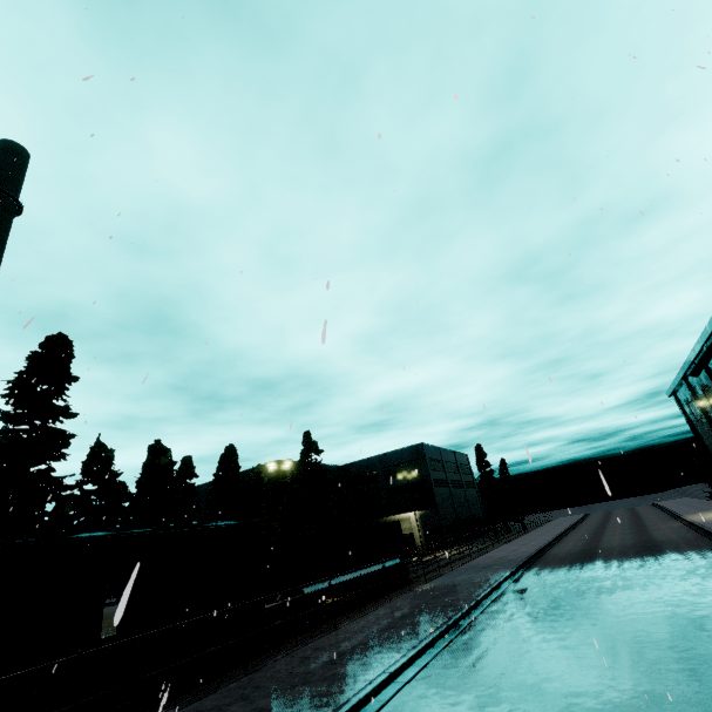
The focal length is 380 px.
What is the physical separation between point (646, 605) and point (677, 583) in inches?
142

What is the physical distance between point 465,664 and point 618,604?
728 centimetres

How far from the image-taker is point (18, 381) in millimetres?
20573

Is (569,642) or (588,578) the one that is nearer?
(569,642)

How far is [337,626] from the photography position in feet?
57.4

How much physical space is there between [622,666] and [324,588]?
44.9 feet

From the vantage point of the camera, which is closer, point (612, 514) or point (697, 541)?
point (697, 541)

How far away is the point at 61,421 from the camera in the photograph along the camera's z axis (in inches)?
846

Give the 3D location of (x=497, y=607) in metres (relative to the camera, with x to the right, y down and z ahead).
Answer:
(6.36, 11.31, 16.76)

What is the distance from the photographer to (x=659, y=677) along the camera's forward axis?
824 centimetres

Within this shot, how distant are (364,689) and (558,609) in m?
9.38

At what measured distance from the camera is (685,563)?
61.0 ft

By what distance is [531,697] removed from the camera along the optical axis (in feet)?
27.5

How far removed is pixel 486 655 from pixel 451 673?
1.60m

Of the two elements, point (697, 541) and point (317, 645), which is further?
point (697, 541)

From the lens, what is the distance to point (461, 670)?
10542 millimetres

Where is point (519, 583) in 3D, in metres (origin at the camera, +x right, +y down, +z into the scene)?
(9.15, 12.85, 21.01)

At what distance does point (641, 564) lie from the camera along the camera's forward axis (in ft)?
66.1

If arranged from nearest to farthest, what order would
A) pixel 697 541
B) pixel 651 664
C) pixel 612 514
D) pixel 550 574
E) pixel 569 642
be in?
pixel 651 664
pixel 569 642
pixel 550 574
pixel 697 541
pixel 612 514

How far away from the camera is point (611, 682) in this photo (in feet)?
27.6

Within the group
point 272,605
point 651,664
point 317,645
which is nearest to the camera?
point 651,664

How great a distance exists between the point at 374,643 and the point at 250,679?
4.37 meters

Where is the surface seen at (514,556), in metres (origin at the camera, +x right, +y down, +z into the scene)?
(12.91, 16.47, 30.52)
